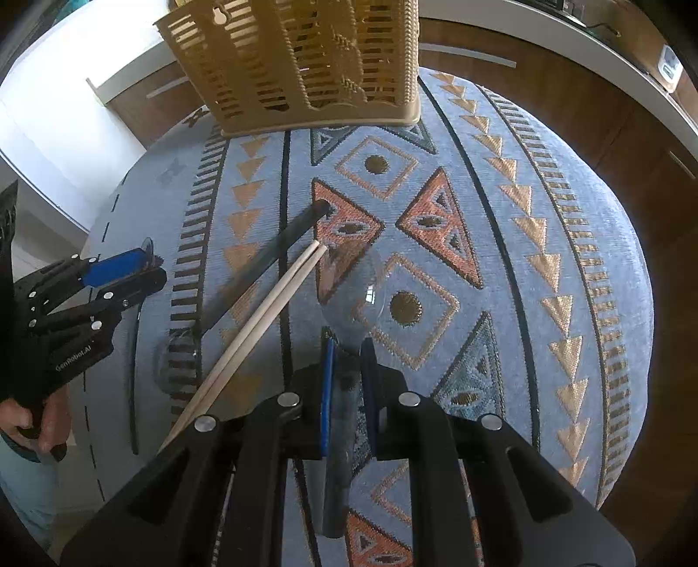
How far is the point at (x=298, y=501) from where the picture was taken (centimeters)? Its depth is about 11.0cm.
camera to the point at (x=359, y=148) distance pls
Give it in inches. The depth is 7.1in.
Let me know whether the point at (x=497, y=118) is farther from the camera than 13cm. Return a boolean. True
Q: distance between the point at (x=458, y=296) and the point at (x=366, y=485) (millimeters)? Looks like 113mm.
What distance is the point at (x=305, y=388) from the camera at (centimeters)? Maybe 8.7cm.
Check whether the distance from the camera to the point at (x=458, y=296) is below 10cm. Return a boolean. False
